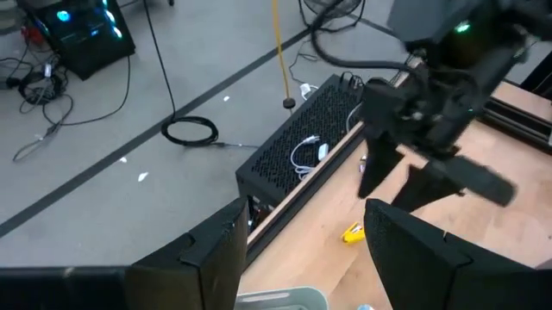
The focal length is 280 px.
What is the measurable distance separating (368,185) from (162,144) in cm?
148.4

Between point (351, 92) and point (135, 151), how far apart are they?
1.210 metres

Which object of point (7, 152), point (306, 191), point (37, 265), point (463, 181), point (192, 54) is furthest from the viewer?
point (192, 54)

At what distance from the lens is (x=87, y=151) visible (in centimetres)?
155.4

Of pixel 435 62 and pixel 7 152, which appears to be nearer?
pixel 435 62

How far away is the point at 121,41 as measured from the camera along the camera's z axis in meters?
2.026

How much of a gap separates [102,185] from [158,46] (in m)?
1.272

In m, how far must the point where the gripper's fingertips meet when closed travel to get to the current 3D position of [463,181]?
0.176

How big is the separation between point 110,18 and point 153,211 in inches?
57.92

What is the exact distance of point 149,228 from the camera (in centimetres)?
129.2

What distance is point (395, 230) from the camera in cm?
8.1

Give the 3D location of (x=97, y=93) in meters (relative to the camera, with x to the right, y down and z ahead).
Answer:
(-1.203, -0.431, 1.846)

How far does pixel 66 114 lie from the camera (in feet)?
5.671

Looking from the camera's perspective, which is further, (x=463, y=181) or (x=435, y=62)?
(x=435, y=62)

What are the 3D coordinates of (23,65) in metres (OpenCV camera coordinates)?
(-1.804, -0.653, 1.958)

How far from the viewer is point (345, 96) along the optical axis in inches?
40.86

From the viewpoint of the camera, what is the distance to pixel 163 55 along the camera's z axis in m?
2.108

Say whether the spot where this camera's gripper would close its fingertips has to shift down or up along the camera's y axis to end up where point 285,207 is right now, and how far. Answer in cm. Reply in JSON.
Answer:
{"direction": "down", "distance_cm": 6.2}

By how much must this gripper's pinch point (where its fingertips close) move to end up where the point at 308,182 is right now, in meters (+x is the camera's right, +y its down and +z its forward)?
(0.042, 0.023, 0.375)

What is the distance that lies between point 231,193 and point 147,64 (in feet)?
4.250

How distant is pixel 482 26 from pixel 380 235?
0.689ft

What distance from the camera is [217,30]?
2333 mm

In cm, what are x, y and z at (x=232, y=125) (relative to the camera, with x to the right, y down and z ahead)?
(-27.7, -19.8, 169.5)

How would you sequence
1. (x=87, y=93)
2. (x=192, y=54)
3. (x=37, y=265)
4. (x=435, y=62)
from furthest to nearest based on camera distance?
(x=192, y=54)
(x=87, y=93)
(x=37, y=265)
(x=435, y=62)

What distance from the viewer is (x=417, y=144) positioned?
10.87 inches

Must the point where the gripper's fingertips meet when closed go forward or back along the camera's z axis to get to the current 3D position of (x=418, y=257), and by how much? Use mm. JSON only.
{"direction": "back", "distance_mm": 39}

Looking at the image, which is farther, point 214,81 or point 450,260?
point 214,81
